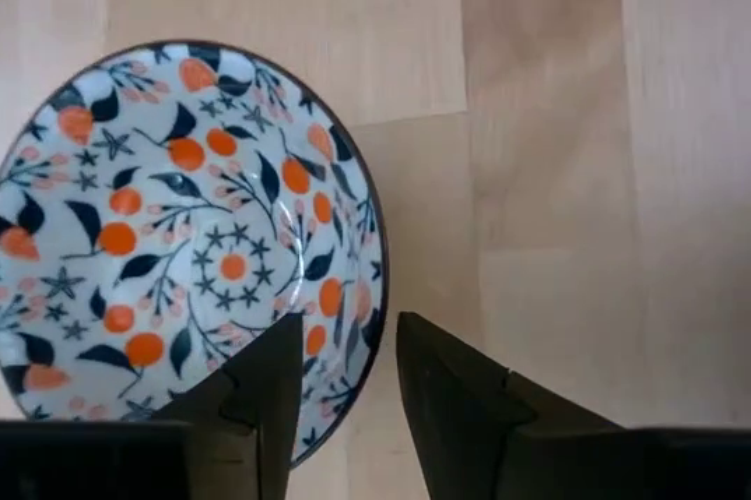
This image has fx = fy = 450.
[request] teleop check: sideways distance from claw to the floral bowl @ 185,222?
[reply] Best guess: 55 millimeters to the left.
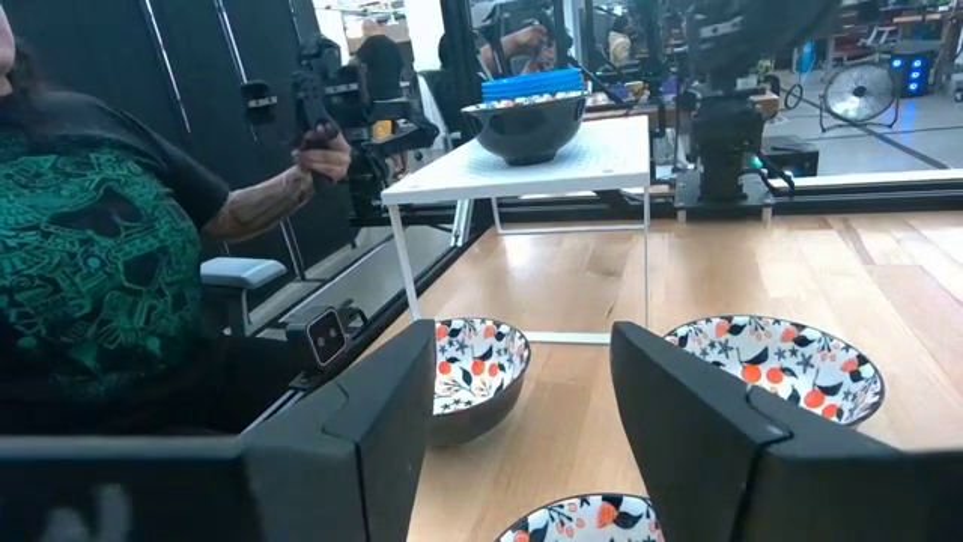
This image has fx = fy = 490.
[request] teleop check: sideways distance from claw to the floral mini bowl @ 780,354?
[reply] Best guess: 194 millimeters to the right.
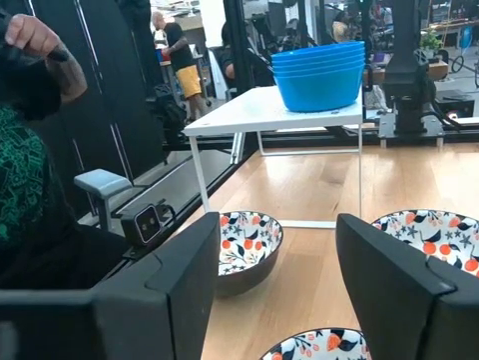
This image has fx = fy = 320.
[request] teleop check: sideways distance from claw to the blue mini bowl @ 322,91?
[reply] Best guess: 82 millimeters to the right.
